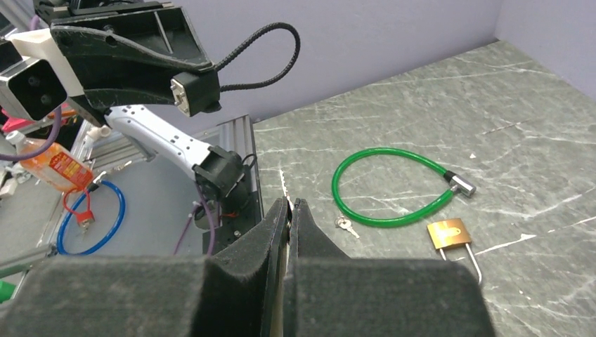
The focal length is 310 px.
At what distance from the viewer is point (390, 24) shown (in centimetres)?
74.9

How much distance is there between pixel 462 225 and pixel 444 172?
0.11m

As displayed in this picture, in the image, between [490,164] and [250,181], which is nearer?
[490,164]

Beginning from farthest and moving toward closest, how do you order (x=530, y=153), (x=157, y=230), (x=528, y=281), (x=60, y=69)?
(x=157, y=230) → (x=530, y=153) → (x=528, y=281) → (x=60, y=69)

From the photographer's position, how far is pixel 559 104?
62.0cm

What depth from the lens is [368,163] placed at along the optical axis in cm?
65.0

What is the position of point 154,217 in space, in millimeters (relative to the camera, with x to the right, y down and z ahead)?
(-345, 118, 706)

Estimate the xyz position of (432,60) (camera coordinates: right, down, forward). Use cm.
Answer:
(36.0, -29.9, 84.7)

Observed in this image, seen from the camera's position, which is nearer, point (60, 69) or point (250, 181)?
point (60, 69)

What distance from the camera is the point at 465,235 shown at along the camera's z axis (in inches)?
19.27

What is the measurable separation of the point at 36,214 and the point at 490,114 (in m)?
1.19

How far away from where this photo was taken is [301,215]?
11.8cm

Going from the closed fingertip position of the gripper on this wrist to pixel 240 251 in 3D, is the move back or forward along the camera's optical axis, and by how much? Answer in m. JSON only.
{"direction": "back", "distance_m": 0.067}

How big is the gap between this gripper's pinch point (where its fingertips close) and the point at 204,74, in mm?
140

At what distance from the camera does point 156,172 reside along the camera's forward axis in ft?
2.66

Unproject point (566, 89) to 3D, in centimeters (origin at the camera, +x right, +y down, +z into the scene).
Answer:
(55.8, -16.5, 63.9)

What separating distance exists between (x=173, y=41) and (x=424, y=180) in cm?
49.8

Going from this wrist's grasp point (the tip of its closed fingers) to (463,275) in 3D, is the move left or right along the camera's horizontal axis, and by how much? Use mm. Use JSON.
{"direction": "right", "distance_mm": 23}

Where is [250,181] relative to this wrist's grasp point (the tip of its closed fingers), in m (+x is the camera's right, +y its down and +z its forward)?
(-0.115, 0.014, 0.546)

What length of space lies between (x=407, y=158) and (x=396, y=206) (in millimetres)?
121

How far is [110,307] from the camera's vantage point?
0.099ft

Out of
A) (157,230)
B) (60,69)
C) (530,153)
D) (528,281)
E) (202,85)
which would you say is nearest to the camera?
(202,85)

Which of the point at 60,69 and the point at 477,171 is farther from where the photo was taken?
the point at 477,171

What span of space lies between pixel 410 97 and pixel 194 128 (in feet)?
1.93

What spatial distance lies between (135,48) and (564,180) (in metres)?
0.66

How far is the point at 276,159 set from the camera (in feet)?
2.39

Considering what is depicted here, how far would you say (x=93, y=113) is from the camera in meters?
0.53
